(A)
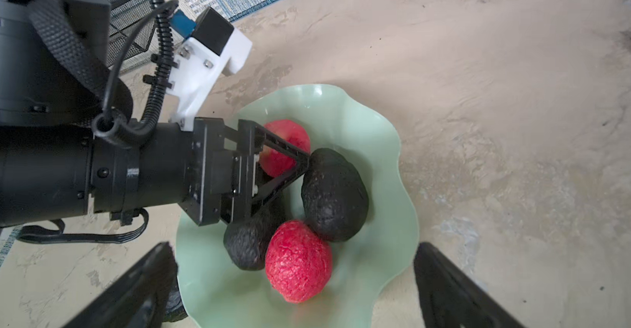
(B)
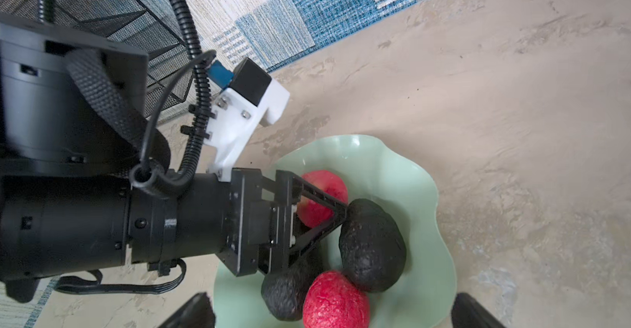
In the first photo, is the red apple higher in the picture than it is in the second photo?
yes
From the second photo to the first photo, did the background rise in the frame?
yes
